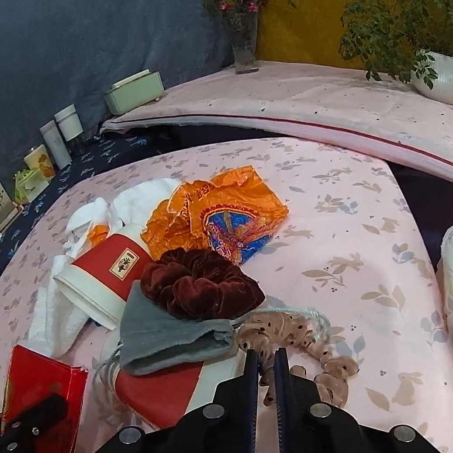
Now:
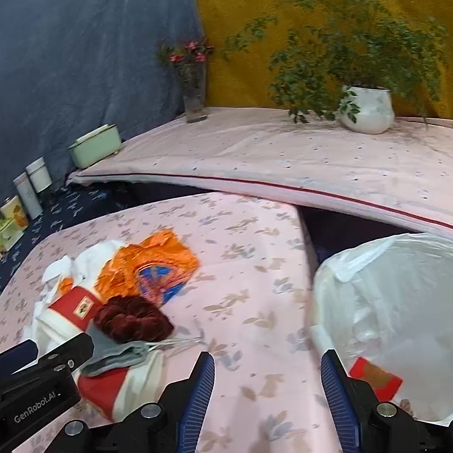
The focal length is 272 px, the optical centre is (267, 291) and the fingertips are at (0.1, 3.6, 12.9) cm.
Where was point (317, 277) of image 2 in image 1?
[445, 248]
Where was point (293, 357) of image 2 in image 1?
[431, 351]
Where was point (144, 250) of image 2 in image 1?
[214, 190]
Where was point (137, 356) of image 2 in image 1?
[220, 345]
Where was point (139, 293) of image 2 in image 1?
[209, 246]
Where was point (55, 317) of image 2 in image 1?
[82, 277]
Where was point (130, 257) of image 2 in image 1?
[195, 198]
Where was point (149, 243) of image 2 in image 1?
[222, 181]
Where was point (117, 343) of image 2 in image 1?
[181, 321]
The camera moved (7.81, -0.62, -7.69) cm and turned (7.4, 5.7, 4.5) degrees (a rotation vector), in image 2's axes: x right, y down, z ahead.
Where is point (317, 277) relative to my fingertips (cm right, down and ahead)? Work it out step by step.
Match in image 1: (445, 248)
Lens distortion: too large to triangulate
Depth by eye ≈ 28.9 cm
Right of the camera = (x − centre x) × depth ÷ focal length = (317 − 267) × 28.9 ÷ 272 = 5.3 cm
Down from the camera = (y − centre y) × depth ÷ focal length = (277 − 291) × 28.9 ÷ 272 = -1.5 cm
From the fingertips = (right, down, depth) − fingertips = (5.3, -1.5, 28.9) − (0.1, 3.6, 12.9) = (5.2, -5.1, 16.0) cm
Between the fingers? no
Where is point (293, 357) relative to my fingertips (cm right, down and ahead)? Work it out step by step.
Match in image 1: (431, 351)
Lens distortion: too large to triangulate
Depth by eye ≈ 24.4 cm
Right of the camera ≈ 2.4 cm
Down from the camera ≈ 6.1 cm
From the fingertips = (right, down, depth) − fingertips = (2.4, 6.1, 24.4) − (0.1, 3.6, 12.9) = (2.3, 2.5, 11.5) cm
Between the fingers? no
